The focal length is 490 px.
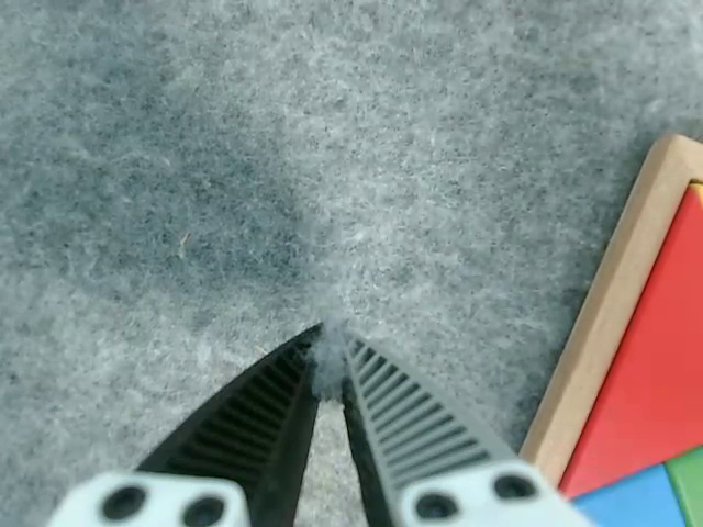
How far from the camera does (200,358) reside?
0.491 feet

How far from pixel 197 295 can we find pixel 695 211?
0.150m

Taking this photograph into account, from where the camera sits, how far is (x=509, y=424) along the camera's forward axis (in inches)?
6.01

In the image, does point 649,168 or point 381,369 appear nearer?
point 381,369

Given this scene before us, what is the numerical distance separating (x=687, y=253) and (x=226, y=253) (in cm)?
13.6

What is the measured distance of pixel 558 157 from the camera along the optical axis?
0.513ft

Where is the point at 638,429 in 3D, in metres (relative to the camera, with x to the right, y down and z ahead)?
(0.085, 0.048, 0.146)

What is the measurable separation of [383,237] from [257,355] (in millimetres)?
53

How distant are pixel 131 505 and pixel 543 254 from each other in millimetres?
129

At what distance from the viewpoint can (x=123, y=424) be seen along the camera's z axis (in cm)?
14.9

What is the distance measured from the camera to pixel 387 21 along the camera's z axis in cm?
15.5

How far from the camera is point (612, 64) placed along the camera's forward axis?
158 millimetres

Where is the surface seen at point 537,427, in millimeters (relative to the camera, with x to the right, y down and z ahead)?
(56, 47, 148)

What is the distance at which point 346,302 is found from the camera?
15.2 cm

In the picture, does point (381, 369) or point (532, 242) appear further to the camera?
point (532, 242)

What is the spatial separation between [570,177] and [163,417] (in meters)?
0.145

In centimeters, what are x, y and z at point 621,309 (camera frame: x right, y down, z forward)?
(7.9, 1.2, 14.5)

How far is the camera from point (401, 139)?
154 mm

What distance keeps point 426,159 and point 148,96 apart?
87mm

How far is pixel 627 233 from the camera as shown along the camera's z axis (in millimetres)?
147
